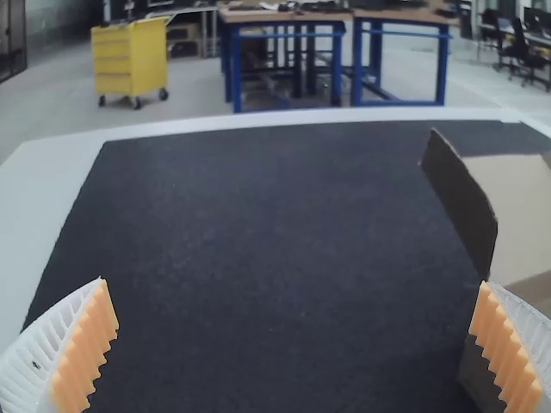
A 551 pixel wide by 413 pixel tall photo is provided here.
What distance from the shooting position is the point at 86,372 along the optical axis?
10.3 cm

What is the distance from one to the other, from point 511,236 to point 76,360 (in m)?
0.340

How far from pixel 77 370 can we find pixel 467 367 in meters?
0.315

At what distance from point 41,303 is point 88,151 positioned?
1.662 feet

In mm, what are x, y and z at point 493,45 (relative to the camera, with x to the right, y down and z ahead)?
(3395, -2932, 7054)

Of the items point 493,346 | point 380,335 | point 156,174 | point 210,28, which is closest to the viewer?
point 493,346

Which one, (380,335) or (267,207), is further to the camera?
(267,207)

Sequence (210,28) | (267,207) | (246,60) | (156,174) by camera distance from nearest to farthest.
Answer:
(267,207) < (156,174) < (246,60) < (210,28)

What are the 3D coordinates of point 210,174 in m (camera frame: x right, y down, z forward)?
(-0.137, -0.065, 0.743)

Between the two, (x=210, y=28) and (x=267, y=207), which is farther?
(x=210, y=28)

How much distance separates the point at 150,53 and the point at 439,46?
2.620 m

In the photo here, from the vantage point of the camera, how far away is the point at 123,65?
3986mm

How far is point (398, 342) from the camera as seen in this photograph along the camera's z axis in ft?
1.313

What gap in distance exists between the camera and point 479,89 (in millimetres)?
5139

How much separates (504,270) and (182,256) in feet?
1.149

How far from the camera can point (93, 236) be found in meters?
0.566

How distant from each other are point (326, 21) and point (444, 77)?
3.351 feet

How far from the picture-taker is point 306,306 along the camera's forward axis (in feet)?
1.471

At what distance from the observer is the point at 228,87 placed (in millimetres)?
4232

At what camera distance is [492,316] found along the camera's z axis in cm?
11.5

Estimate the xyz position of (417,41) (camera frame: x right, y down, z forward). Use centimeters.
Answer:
(185.9, -268.3, 671.2)

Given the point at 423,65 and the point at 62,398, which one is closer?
the point at 62,398

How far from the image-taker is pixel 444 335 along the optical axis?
40.4cm
